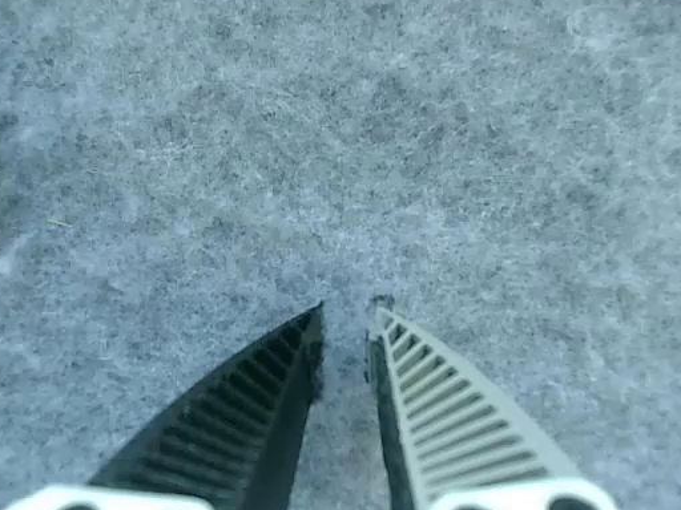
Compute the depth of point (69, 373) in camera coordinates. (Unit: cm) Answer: 14.2 cm
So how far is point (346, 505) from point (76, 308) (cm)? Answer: 7.7 cm
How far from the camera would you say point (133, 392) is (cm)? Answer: 14.0 cm
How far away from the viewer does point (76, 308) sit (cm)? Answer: 14.2 cm
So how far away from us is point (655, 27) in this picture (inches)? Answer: 5.0 in
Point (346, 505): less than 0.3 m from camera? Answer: yes
